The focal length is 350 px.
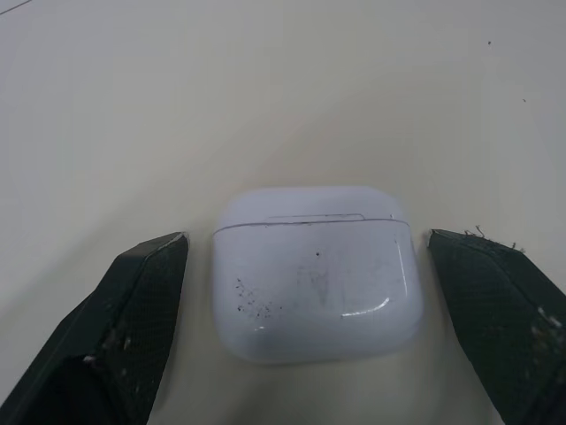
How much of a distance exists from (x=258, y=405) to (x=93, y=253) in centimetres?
6.3

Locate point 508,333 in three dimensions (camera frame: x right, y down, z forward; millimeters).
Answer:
(44, 23, 67)

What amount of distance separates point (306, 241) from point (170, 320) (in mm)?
36

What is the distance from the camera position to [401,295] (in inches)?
3.19

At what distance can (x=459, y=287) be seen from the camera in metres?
0.08

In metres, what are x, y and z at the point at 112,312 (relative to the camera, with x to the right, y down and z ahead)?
(-0.030, 0.018, 0.061)

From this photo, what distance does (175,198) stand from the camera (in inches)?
4.24

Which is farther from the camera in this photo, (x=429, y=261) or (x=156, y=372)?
(x=429, y=261)

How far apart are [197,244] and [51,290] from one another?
0.04 m

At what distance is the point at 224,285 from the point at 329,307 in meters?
0.03

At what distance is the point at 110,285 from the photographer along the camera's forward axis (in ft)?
0.22

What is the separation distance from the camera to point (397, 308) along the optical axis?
80 mm

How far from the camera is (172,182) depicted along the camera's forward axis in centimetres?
10.9

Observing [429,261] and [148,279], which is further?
[429,261]

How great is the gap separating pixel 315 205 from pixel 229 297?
0.03m

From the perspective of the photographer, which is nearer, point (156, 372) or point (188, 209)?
point (156, 372)

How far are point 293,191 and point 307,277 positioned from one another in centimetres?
2.4

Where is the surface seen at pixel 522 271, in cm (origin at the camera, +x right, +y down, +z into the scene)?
(4.7, 1.2, 6.8)

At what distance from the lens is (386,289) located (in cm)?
8.1

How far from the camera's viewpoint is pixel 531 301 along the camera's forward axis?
2.44 inches

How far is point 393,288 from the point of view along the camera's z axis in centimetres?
8.1
